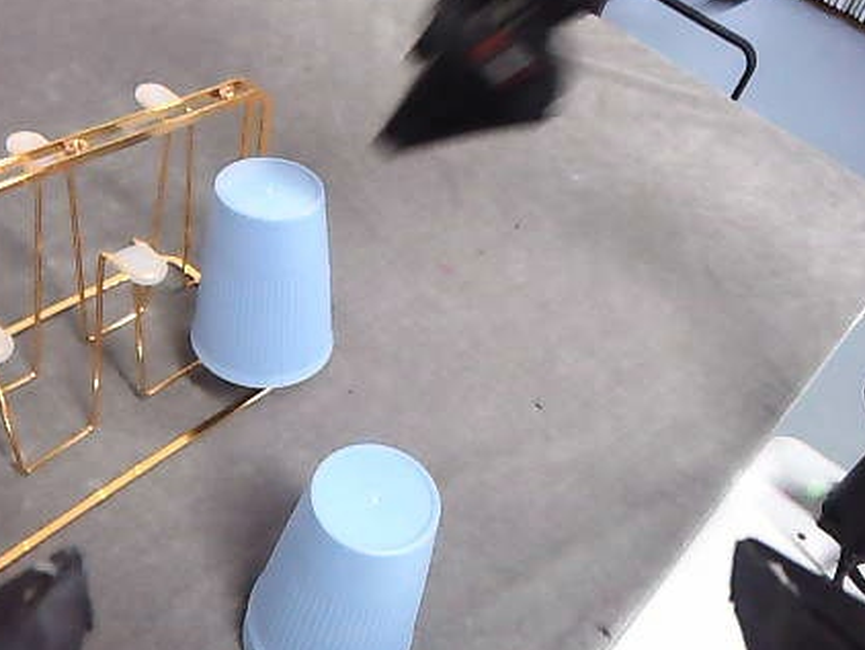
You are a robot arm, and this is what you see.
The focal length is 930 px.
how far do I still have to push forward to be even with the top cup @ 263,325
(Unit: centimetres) Close to 38.0 centimeters.
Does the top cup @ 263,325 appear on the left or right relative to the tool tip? I'd say left.
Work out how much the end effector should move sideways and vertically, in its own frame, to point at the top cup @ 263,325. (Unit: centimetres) Shift 8.4 centimeters left and 9.7 centimeters down.
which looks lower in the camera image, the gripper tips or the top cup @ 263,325 In the camera image, the gripper tips appear lower than the top cup @ 263,325.
